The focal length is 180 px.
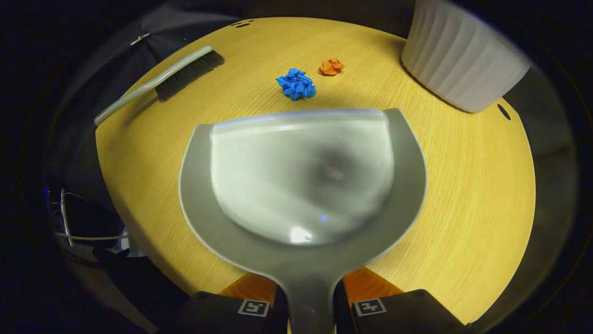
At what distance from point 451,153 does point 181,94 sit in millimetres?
435

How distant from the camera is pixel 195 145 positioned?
0.526ft

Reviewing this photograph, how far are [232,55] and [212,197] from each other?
33.2 cm

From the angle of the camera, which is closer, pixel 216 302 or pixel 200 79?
pixel 216 302

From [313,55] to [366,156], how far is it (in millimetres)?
231

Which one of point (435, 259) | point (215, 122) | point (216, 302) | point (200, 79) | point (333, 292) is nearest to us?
point (216, 302)

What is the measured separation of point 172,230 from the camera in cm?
15.7

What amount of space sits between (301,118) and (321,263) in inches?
5.98

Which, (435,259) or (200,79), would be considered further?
(200,79)

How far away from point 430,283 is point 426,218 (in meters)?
0.084

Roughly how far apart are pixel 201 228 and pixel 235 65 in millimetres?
307

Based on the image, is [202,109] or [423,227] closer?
[423,227]

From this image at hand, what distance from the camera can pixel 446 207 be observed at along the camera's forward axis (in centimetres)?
13.4

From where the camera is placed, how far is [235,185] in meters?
0.169

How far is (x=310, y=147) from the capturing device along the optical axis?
6.86 inches

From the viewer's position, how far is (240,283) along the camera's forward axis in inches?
3.47

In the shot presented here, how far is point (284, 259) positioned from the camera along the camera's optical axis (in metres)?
0.118

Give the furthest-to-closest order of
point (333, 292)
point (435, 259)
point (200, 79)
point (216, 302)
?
point (200, 79)
point (435, 259)
point (333, 292)
point (216, 302)

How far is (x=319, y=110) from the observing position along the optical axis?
0.583ft

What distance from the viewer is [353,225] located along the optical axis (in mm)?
144

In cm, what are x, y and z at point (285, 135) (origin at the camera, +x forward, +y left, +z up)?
(18.0, 1.1, 3.6)

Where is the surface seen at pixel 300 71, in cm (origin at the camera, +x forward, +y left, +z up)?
(18.0, -0.2, 12.6)

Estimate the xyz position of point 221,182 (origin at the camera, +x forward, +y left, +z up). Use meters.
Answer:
(0.171, 0.077, -0.016)
